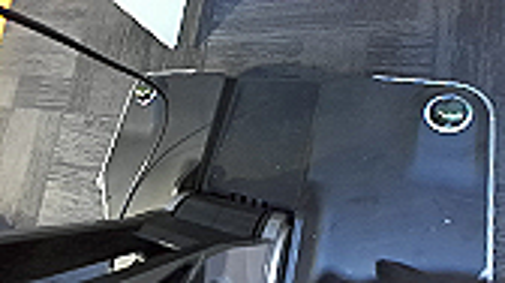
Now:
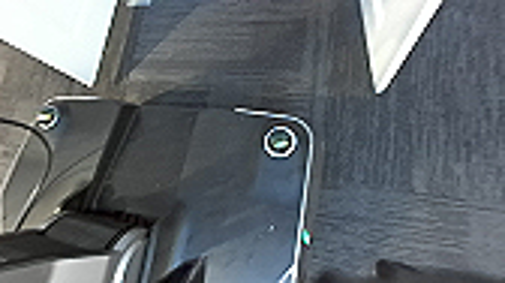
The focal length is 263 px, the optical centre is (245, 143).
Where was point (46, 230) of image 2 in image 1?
[174, 211]
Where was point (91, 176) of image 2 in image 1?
[199, 155]
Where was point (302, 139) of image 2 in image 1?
[479, 111]
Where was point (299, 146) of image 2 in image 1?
[475, 118]
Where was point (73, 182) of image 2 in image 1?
[180, 161]
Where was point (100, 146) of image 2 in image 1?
[205, 123]
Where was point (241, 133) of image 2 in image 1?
[389, 104]
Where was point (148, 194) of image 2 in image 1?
[266, 177]
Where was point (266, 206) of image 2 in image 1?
[434, 193]
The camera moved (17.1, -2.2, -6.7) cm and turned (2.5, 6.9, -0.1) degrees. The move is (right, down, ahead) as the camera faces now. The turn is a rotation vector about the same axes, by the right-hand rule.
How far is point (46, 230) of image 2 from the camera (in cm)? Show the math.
Match in image 1: (174, 211)
Lens distortion: small
Without the rotation = (174, 211) rotated by (-2.5, -6.9, 0.1) degrees = (137, 226)
Shift in x = 137 − 46 = 91 px
Pixels from centre = 137 − 245 = -108 px
Depth = (focal length × move right − pixels from centre × move ahead) / shift = (263 × 17.1 − (-108) × (-6.7)) / 91 = (4497.3 − 723.6) / 91 = 3773.7 / 91 = 41.5 cm
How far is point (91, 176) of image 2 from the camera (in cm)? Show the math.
Match in image 1: (199, 155)
Lens distortion: small
Without the rotation = (199, 155) rotated by (-2.5, -6.9, 0.1) degrees = (165, 167)
Shift in x = 165 − 91 = 74 px
Pixels from centre = 165 − 245 = -80 px
Depth = (focal length × move right − pixels from centre × move ahead) / shift = (263 × 17.1 − (-80) × (-6.7)) / 74 = (4497.3 − 536) / 74 = 3961.3 / 74 = 53.5 cm
